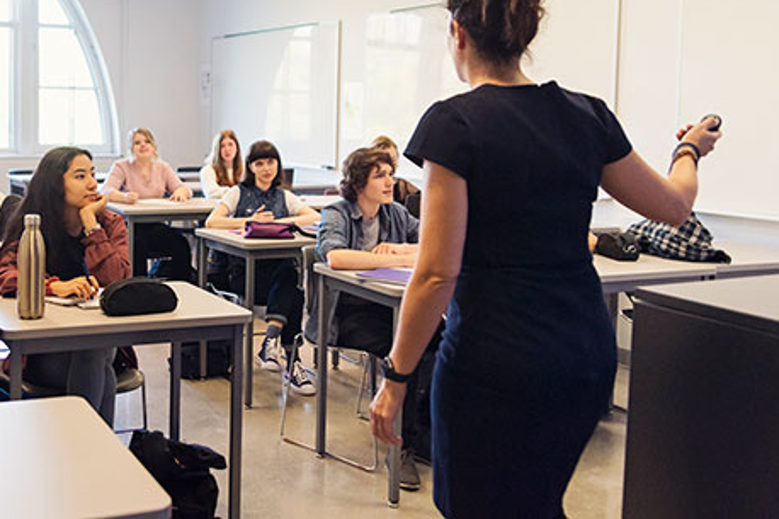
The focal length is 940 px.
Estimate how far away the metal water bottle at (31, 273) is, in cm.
270.7
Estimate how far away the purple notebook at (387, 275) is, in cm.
353.5
